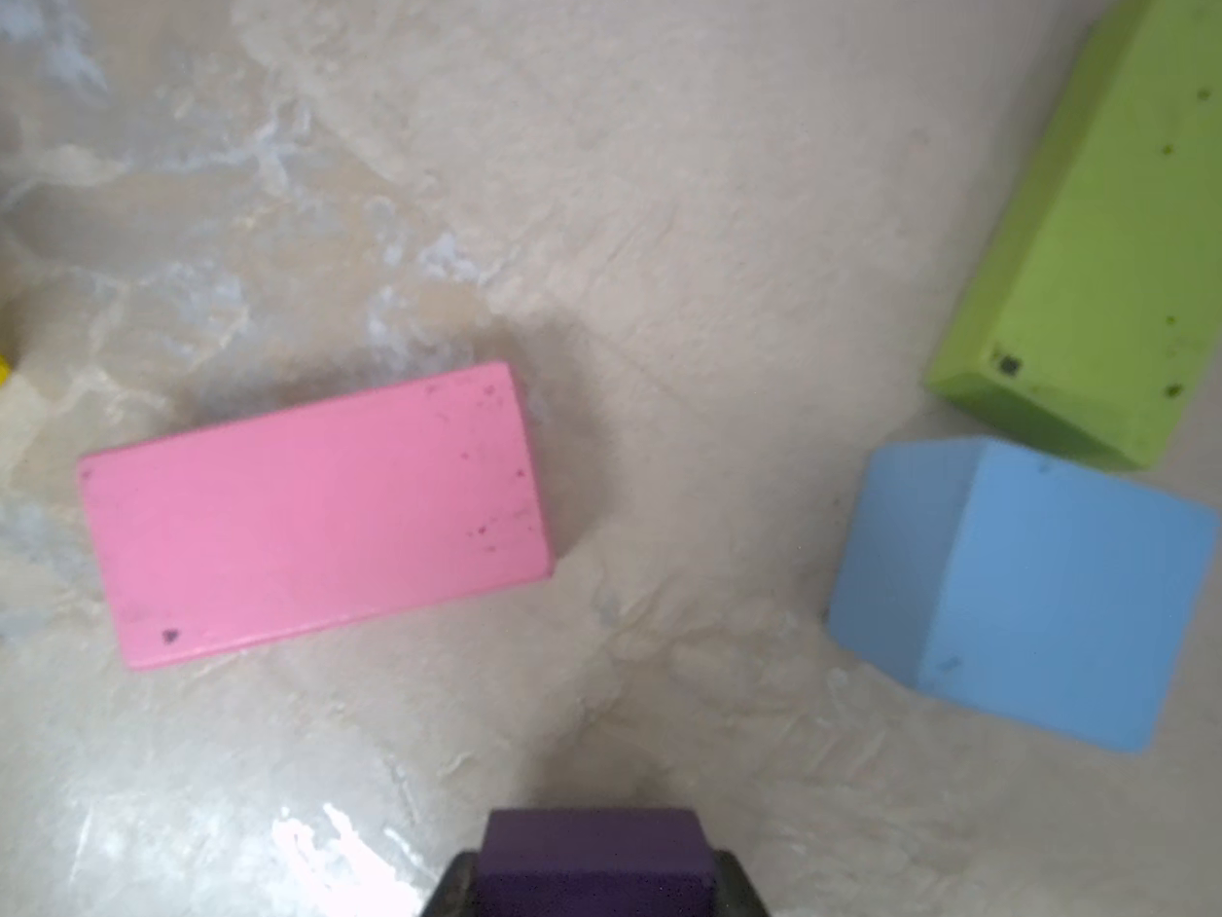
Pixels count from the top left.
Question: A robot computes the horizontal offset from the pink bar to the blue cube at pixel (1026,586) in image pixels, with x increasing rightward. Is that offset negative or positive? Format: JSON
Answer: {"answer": "positive"}

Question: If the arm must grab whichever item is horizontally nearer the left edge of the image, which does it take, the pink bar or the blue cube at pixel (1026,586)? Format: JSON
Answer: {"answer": "the pink bar"}

